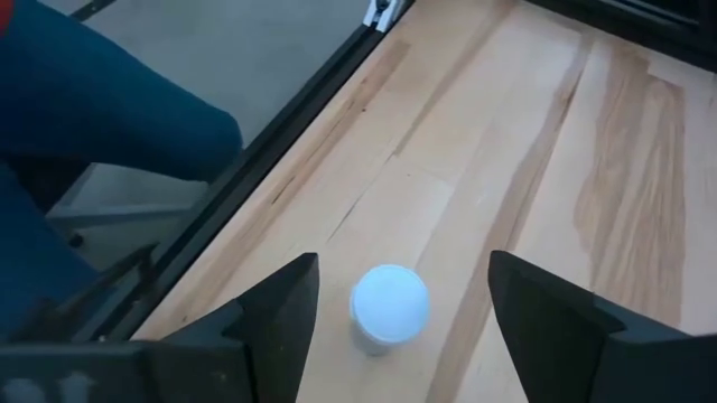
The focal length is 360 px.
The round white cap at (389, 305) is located 2 cm from the end effector's fingertips.
